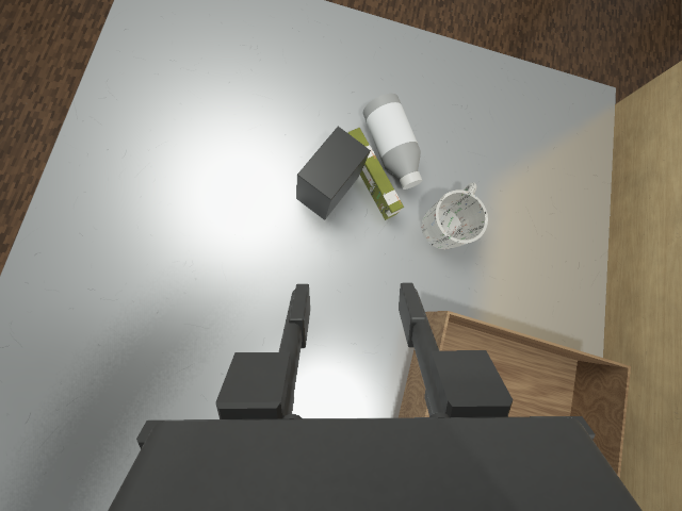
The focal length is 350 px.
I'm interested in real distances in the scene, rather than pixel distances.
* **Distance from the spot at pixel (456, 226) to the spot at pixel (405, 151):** 5.6 inches
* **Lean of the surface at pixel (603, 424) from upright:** 0 deg
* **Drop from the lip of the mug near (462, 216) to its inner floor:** 2.4 inches
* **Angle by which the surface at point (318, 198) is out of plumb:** 0 deg
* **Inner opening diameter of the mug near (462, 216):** 2.6 inches
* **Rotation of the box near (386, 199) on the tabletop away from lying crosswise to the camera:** 62 deg
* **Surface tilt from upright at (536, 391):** 90 deg
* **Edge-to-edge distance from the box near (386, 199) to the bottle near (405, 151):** 0.4 inches
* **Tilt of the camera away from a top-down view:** 13 deg
